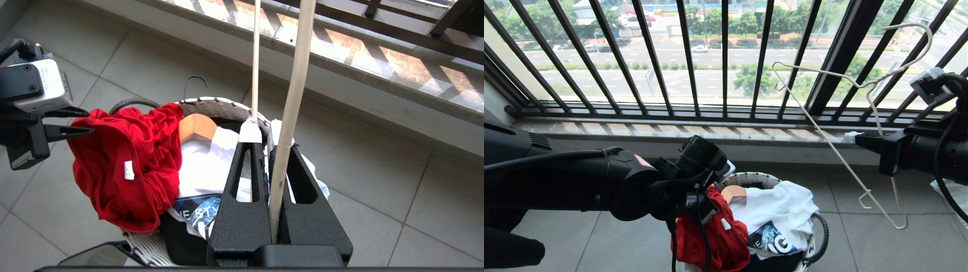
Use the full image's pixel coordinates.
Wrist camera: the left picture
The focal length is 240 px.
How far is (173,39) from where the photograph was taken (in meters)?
0.893

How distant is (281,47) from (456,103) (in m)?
0.373

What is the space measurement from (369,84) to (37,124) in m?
0.590

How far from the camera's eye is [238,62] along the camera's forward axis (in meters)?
0.803

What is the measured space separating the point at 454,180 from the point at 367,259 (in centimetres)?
32.3

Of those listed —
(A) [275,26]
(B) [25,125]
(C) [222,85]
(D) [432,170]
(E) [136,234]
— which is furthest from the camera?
(C) [222,85]

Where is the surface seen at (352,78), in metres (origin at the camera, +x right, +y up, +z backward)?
(0.248, 0.129, -0.561)

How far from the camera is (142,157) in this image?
0.401m

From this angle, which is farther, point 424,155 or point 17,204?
point 17,204

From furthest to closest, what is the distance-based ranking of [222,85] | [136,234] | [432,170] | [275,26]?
1. [222,85]
2. [432,170]
3. [275,26]
4. [136,234]

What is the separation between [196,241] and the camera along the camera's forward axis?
0.451 meters

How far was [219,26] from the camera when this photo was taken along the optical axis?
0.646m

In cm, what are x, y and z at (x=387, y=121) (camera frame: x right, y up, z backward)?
(40.2, 3.6, -68.3)

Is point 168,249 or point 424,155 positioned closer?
point 168,249

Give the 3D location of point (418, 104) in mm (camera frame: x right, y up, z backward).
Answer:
(387, 67, -540)

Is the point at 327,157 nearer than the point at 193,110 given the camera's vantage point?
No

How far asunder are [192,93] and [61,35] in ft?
2.263

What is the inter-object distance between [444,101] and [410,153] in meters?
0.276

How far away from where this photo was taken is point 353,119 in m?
0.767

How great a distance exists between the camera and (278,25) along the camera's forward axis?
0.584 m

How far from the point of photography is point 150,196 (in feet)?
1.312

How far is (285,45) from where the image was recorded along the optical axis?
0.576 meters

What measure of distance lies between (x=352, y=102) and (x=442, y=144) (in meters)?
0.259
